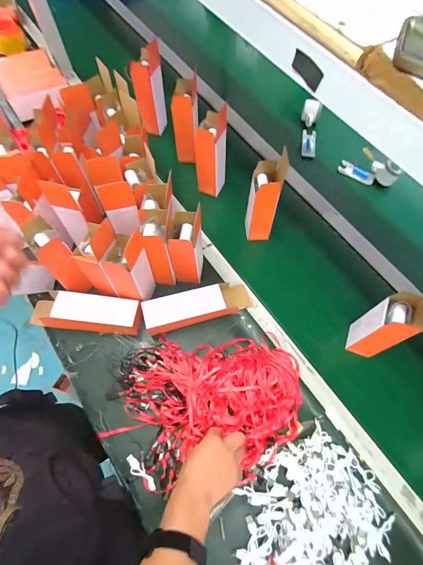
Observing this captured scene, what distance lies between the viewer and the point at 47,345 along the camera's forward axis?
1492mm

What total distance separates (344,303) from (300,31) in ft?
1.94

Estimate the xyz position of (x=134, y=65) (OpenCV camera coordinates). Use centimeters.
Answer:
(-20.5, -57.8, 88.0)

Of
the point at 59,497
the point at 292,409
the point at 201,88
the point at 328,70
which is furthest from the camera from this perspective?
the point at 201,88

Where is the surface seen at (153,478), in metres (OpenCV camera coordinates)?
(-0.110, 0.373, 0.577)

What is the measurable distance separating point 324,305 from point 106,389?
21.42 inches

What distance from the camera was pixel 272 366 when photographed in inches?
24.99

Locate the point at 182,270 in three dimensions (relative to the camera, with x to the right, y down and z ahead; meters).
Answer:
(-0.066, -0.025, 0.720)

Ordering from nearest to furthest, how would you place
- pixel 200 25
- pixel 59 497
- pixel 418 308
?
1. pixel 59 497
2. pixel 418 308
3. pixel 200 25

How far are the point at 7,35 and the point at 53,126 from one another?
2.562ft

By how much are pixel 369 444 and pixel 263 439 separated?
0.724 ft

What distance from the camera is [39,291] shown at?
70.7 centimetres

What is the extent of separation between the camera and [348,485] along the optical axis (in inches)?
22.02

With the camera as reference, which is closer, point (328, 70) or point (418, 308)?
point (328, 70)

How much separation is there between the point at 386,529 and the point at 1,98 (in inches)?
62.54

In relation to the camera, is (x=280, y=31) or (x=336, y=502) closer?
(x=280, y=31)

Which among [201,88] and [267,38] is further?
[201,88]

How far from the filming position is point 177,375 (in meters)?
0.65

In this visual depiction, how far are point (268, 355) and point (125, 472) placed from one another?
1.193ft

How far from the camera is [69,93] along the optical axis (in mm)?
726

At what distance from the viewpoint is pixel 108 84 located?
31.73 inches

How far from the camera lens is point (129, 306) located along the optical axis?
2.243 feet

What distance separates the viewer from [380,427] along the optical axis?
2.361 ft
